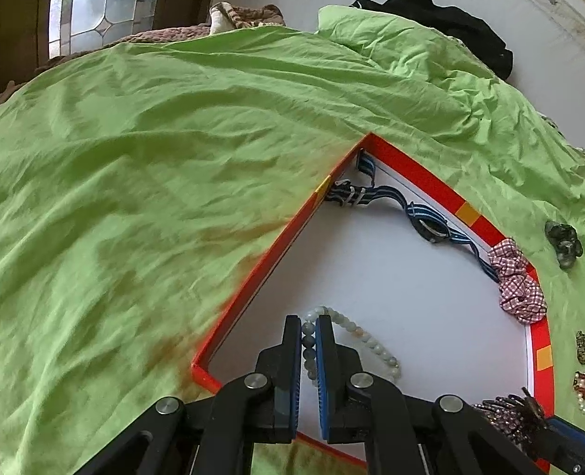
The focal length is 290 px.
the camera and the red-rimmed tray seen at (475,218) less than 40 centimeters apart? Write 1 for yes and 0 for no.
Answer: 1
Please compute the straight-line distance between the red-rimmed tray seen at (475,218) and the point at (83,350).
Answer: about 35.1 centimeters
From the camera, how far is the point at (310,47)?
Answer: about 41.9 centimeters
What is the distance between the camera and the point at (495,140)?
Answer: about 43.2 centimeters
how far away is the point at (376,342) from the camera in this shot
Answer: about 15.0 centimeters
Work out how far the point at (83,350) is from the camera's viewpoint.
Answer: about 9.7 centimeters
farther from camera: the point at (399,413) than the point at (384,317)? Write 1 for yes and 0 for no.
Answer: 0
